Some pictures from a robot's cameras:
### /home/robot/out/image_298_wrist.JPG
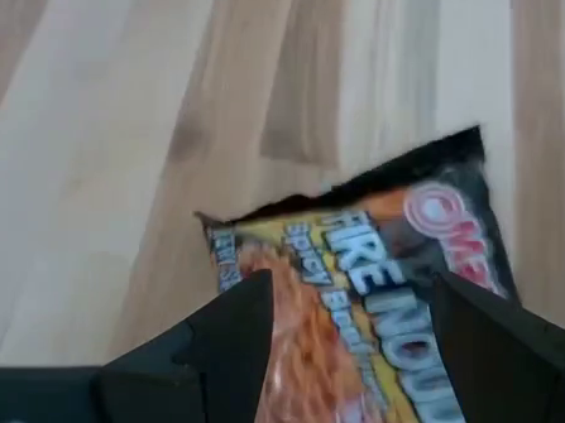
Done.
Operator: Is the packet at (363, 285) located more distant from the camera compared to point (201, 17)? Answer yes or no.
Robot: no
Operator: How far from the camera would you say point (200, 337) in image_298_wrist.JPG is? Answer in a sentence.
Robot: The distance between the lens and point (200, 337) in image_298_wrist.JPG is 2.7 inches.
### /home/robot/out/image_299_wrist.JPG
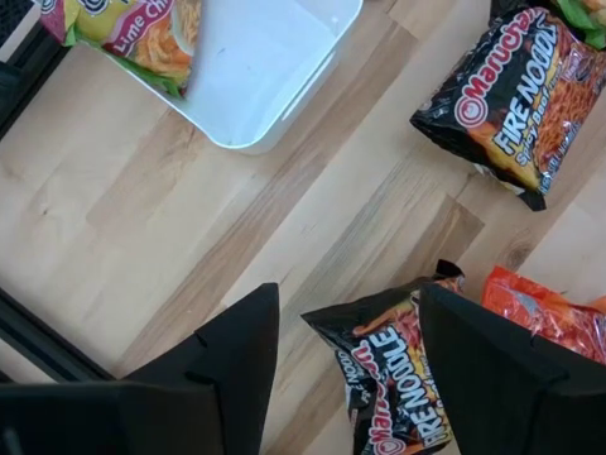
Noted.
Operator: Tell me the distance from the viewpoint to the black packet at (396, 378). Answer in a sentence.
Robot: As far as I can tell, the black packet at (396, 378) is 10.9 inches from the camera.
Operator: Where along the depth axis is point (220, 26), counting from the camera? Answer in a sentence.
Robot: Point (220, 26) sits 13.1 inches from the camera.
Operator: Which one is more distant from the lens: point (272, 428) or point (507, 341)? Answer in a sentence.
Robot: Seen from the camera, of point (272, 428) and point (507, 341) the further one is point (272, 428).
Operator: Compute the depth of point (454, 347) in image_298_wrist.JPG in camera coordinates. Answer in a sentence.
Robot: The camera sees point (454, 347) in image_298_wrist.JPG at a depth of 3.4 inches.
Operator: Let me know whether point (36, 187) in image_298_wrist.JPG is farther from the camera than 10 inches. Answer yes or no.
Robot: no
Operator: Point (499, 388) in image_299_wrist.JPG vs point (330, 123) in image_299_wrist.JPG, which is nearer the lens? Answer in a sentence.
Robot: In the depth comparison of point (499, 388) in image_299_wrist.JPG and point (330, 123) in image_299_wrist.JPG, the closer one is point (499, 388) in image_299_wrist.JPG.
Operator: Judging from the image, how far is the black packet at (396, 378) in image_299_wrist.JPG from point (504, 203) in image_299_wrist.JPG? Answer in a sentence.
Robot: The distance from the black packet at (396, 378) in image_299_wrist.JPG to point (504, 203) in image_299_wrist.JPG is 6.6 inches.
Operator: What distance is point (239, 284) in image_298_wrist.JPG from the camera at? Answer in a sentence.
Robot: The estimated depth of point (239, 284) in image_298_wrist.JPG from the camera is 3.7 inches.
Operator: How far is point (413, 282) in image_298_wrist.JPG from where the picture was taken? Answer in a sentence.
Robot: The image puts point (413, 282) in image_298_wrist.JPG at a depth of 5.6 inches.
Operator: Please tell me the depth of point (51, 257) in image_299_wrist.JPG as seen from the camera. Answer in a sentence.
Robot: Point (51, 257) in image_299_wrist.JPG is at a depth of 13.4 inches.
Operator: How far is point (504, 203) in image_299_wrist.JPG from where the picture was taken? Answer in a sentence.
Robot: In camera coordinates, point (504, 203) in image_299_wrist.JPG has a depth of 13.0 inches.
